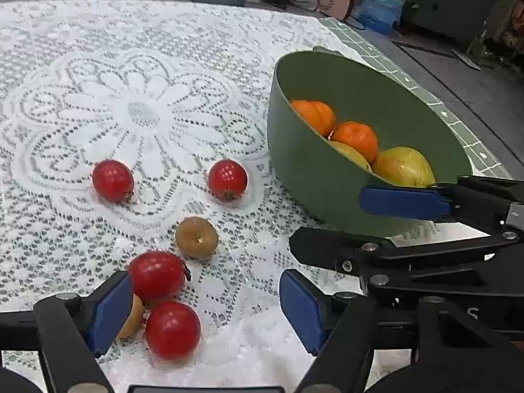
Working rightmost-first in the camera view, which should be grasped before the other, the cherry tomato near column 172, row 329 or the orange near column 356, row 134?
the orange
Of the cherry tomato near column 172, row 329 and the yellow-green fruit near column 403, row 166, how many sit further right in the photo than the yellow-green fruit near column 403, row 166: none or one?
none
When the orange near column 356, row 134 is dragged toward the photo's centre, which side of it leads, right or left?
left
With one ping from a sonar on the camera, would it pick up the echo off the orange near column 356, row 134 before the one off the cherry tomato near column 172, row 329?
no
